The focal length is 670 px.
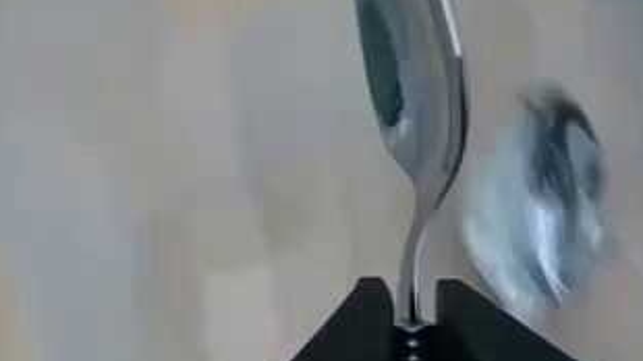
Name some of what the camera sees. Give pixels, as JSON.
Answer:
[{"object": "silver spoon", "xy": [407, 59]}]

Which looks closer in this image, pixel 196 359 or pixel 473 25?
pixel 196 359

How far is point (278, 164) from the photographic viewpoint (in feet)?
0.625

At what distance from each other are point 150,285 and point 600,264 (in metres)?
0.118

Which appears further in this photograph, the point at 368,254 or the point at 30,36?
the point at 30,36

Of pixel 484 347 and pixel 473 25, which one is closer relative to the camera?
pixel 484 347

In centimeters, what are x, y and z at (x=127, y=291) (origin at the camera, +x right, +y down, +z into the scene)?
(-5.1, 3.0, 18.0)

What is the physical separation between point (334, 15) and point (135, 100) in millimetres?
66

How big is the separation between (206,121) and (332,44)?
4.5 cm

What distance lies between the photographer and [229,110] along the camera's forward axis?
0.654ft

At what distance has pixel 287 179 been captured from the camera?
188mm

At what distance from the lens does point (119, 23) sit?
0.216 m

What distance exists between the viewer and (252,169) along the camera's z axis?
0.191m

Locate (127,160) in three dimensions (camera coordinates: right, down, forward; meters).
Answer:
(-0.056, -0.006, 0.196)

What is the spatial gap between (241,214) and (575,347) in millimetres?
94

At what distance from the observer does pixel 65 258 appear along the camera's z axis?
18.6 centimetres

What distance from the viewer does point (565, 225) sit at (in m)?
0.166

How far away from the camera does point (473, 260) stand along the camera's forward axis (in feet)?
0.525
